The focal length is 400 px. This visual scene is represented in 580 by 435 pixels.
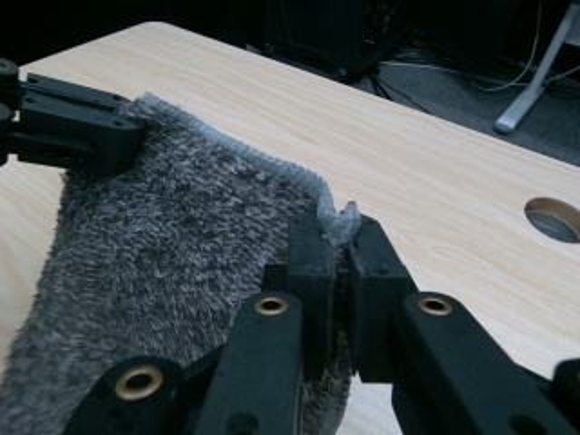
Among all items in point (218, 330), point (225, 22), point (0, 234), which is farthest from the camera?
point (225, 22)

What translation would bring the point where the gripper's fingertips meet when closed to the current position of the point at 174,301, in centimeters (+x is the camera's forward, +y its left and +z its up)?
(0.4, 4.4, -1.8)

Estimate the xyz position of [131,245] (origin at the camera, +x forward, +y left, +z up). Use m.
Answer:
(0.126, 0.051, -0.009)

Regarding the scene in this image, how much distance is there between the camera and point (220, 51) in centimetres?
49.1

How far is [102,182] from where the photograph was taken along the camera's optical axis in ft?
0.452

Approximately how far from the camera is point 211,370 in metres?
0.067

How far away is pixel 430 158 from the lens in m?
0.353

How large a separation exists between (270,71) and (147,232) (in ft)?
1.232

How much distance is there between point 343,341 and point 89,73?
1.515 feet

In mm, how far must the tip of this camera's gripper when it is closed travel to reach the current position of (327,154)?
247

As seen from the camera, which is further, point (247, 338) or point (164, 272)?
point (164, 272)

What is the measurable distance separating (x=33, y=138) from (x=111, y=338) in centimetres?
7.1

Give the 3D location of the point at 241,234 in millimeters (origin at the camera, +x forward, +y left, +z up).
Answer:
(109, 13, -5)

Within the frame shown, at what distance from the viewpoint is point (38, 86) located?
137 millimetres

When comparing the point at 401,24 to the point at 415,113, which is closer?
the point at 415,113

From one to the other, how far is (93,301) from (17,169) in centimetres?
26.6

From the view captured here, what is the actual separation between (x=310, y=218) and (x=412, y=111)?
0.348 m

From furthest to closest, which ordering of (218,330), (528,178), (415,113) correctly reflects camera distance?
(415,113) → (528,178) → (218,330)

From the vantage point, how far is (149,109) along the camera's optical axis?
0.139m

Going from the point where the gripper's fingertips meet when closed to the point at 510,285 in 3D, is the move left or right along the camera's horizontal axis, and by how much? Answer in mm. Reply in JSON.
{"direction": "right", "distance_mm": 136}

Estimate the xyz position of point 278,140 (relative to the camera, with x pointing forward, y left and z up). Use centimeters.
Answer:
(36.3, 1.1, 7.1)

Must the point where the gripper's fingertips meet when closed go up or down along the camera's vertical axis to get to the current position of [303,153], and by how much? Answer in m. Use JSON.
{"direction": "up", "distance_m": 0.064}

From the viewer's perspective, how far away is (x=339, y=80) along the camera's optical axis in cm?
173.8

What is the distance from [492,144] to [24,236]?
400mm

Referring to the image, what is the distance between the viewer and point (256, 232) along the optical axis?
0.106 meters

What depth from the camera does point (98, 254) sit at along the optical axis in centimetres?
12.7

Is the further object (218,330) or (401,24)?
(401,24)
